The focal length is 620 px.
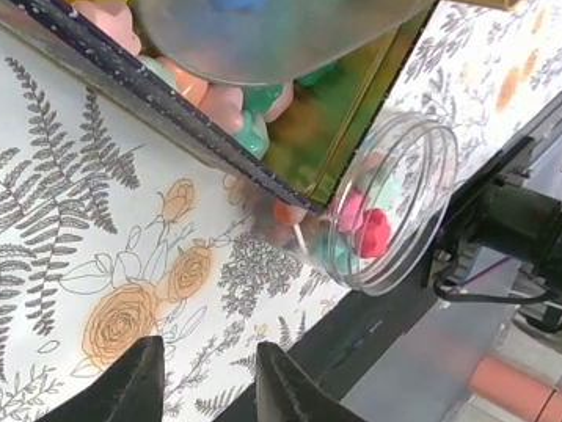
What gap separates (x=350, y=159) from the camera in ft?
0.791

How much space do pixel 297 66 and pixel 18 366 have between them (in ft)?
0.467

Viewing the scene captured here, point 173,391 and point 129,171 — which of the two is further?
point 173,391

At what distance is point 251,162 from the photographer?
0.188 meters

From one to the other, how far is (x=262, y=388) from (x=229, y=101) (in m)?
0.125

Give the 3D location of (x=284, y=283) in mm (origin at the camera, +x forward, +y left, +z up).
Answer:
(351, -2, -41)

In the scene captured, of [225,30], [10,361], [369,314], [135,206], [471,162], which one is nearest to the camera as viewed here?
[225,30]

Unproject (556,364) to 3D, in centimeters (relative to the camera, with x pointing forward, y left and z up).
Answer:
(96.5, -41.9, -23.6)

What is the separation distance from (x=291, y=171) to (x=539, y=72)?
16.41 inches

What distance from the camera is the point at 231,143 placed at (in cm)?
17.7

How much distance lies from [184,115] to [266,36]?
28 millimetres

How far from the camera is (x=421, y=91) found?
403mm

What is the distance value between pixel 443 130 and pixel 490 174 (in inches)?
12.77

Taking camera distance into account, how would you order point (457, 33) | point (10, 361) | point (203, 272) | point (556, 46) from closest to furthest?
point (10, 361) < point (203, 272) < point (457, 33) < point (556, 46)

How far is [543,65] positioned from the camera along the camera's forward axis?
1.934 feet

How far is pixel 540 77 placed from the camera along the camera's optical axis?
1.957ft

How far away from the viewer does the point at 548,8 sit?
54.0 cm

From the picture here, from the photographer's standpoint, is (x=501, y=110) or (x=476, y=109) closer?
(x=476, y=109)

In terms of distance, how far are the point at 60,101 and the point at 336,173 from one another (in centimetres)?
10.6

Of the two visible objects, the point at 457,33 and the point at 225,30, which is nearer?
the point at 225,30

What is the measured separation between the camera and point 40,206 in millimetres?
195

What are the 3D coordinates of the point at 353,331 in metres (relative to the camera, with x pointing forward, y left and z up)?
(0.469, -0.055, -0.092)

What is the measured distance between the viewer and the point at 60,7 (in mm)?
119
